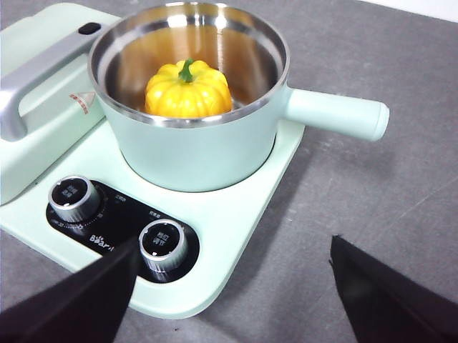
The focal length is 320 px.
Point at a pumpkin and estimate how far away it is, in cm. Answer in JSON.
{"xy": [188, 90], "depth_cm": 28.5}
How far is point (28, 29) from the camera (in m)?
0.37
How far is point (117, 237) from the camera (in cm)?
25.1
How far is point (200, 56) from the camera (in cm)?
32.2
